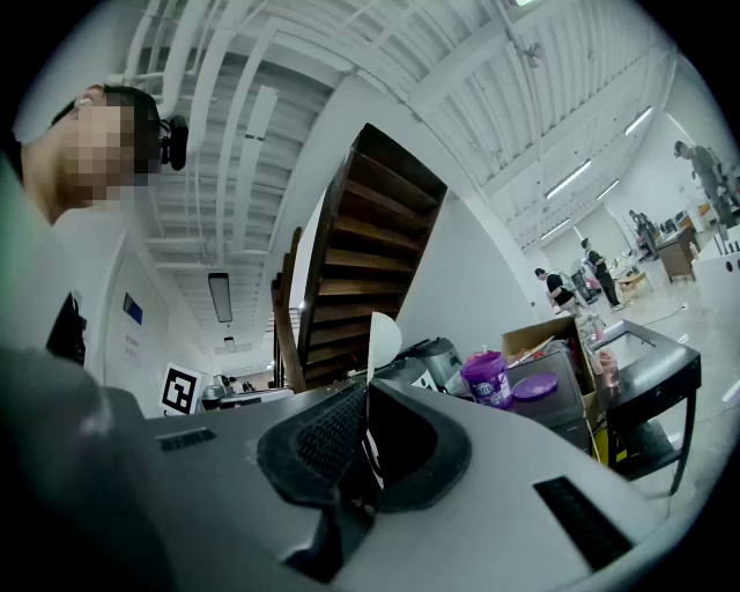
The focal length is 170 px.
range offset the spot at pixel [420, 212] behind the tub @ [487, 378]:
1.36 m
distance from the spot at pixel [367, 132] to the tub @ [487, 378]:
1.60 m
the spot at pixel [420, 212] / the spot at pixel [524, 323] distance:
1.58 m
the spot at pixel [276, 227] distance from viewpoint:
1.34 m
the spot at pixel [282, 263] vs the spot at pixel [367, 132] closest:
the spot at pixel [367, 132]
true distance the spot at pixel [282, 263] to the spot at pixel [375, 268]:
1.01 m
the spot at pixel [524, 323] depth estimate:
1.29 m
